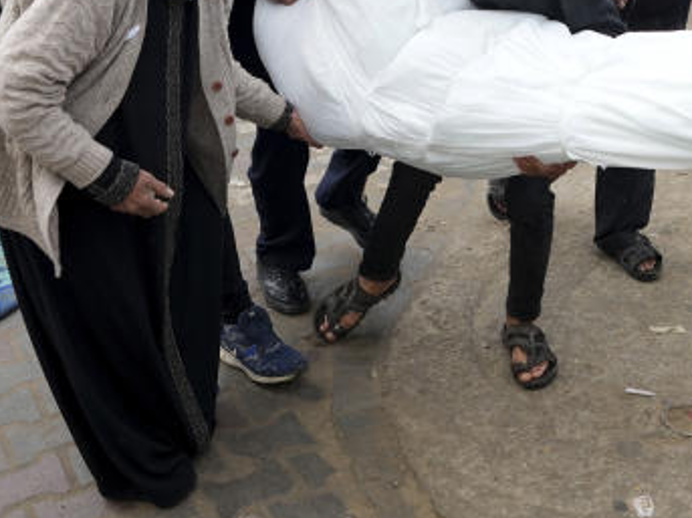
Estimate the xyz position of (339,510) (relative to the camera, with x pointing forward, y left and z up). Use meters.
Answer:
(3.03, 0.01, -0.62)

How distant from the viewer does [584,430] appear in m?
3.25

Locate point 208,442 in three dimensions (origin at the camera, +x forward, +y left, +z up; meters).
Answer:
(3.26, 0.36, -0.49)

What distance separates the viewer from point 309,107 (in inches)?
124

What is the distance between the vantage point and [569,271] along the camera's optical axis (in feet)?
13.5

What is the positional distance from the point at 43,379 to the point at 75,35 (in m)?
1.46

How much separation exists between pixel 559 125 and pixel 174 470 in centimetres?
129

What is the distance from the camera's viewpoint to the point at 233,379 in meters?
3.60

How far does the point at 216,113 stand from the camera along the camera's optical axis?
2.94 m

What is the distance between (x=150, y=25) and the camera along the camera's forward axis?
273 centimetres

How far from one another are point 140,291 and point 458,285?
4.77ft

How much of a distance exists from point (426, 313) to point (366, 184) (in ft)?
3.18

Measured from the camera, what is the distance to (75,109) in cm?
265

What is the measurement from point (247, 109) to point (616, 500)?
53.4 inches

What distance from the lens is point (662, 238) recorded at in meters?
4.32

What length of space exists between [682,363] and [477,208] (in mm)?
1323

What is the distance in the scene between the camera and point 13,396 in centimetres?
355

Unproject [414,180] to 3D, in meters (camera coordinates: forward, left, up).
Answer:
(3.44, -0.20, 0.23)
